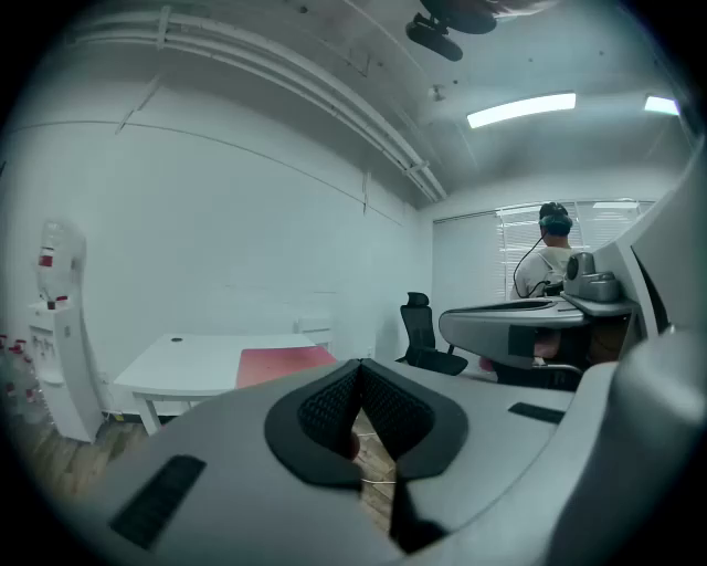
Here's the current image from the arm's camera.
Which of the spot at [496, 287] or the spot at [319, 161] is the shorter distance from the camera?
the spot at [319, 161]
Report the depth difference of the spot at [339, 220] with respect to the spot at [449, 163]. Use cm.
around -59 cm
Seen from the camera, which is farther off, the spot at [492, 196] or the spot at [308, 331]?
the spot at [492, 196]
